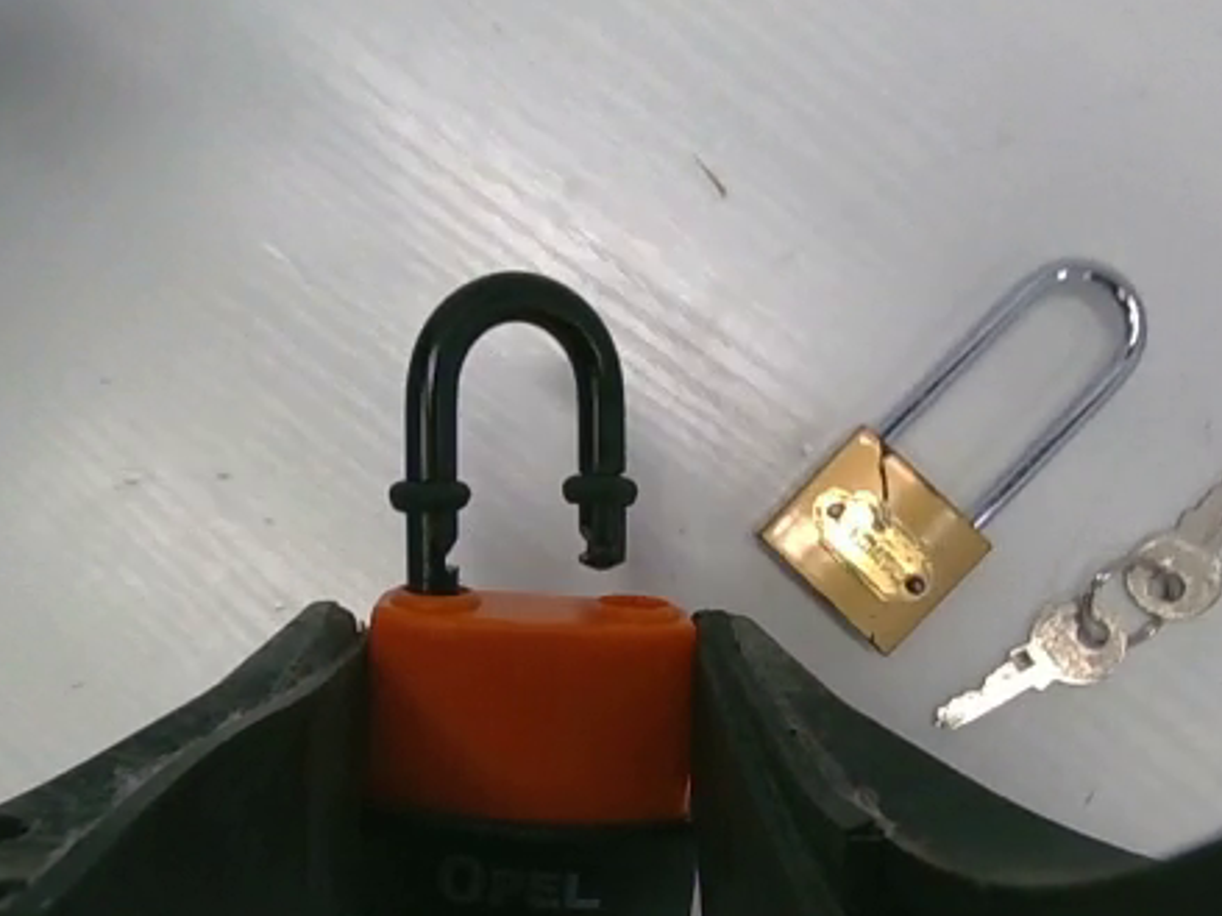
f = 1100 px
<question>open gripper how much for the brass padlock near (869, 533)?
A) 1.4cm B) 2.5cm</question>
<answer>B) 2.5cm</answer>
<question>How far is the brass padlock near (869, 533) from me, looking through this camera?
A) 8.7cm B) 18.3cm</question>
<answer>B) 18.3cm</answer>
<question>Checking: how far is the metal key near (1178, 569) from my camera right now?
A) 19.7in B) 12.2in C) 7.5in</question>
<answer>C) 7.5in</answer>
